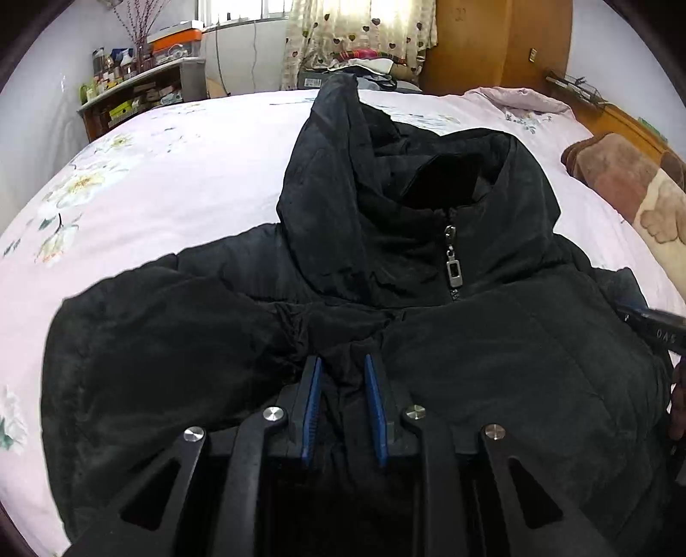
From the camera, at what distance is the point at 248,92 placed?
1.22 meters

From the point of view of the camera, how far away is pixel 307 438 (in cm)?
6.9

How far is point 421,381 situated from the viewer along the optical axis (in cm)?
11.8

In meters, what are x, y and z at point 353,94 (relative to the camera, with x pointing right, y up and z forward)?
(0.015, 0.204, 0.216)

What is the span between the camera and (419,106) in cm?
56.4

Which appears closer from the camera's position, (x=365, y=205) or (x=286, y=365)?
(x=286, y=365)

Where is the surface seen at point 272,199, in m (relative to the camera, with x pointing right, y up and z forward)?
(-0.053, 0.075, 0.197)

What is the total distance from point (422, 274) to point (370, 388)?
0.10 metres

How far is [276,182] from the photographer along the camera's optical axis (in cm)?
21.4

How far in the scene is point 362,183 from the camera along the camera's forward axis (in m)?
0.18

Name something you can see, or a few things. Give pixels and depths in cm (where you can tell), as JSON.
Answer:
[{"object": "black padded hooded jacket", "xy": [493, 364], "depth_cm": 11.3}, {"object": "hood", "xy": [386, 193]}, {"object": "pink floral bedsheet", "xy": [172, 180], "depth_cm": 20.9}]

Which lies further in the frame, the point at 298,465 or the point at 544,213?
the point at 544,213

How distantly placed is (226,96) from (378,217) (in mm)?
1666

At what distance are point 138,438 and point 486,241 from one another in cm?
23.3

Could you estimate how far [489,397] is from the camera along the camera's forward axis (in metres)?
0.10

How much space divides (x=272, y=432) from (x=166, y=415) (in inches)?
2.02

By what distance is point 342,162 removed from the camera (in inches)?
7.31
